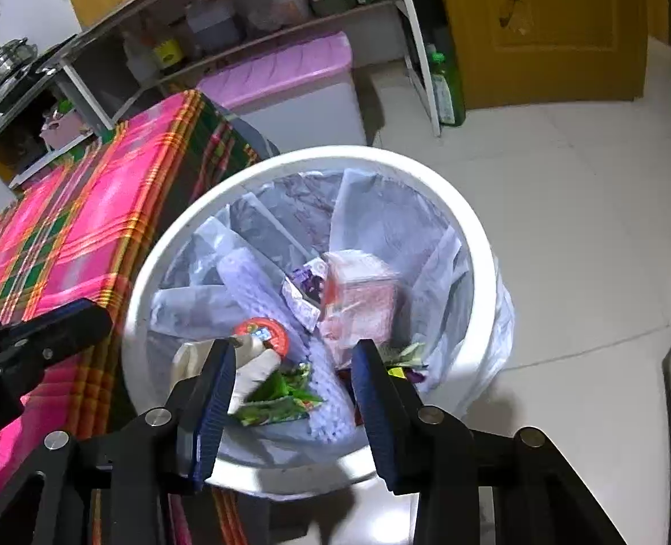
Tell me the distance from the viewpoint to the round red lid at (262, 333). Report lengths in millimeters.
approximately 279 mm
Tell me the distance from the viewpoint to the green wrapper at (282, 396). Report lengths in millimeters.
approximately 234 mm
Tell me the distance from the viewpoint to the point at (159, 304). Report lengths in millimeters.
approximately 241 mm
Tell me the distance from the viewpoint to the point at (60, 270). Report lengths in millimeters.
approximately 249 mm
